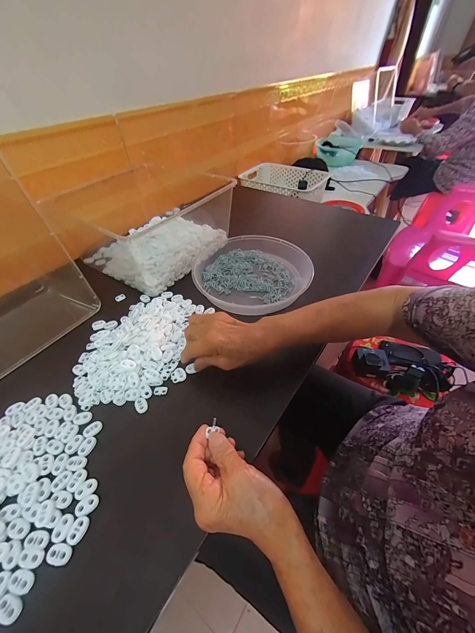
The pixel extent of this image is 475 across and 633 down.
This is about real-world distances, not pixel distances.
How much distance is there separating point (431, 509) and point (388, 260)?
1121mm

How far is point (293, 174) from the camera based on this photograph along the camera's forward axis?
3.429ft

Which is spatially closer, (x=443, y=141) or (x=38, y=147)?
(x=38, y=147)

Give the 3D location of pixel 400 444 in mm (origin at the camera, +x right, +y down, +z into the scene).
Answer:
(199, 157, 305)

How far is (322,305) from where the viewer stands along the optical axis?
0.351m

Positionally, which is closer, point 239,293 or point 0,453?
point 0,453

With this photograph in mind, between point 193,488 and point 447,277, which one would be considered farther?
point 447,277

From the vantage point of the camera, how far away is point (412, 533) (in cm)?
22.8

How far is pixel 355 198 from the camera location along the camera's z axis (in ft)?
3.530

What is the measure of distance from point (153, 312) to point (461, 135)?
5.829 feet

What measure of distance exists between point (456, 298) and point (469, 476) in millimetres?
168

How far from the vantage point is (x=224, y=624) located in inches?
27.51

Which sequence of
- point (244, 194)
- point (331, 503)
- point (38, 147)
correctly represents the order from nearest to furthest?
point (331, 503) → point (38, 147) → point (244, 194)

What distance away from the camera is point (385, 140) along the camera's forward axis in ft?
4.591

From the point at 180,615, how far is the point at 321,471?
64.7cm

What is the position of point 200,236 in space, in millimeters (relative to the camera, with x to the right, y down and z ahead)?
(-84, -181, 568)

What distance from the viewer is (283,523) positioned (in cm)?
21.5

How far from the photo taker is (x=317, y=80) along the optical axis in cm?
125.9

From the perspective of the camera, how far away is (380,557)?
0.841 feet

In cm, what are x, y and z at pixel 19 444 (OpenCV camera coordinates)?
(-26.6, 15.6, 30.6)

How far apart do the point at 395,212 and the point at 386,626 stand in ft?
7.687

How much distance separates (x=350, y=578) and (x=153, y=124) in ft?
3.125

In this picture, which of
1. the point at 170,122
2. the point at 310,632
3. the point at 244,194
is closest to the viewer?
the point at 310,632
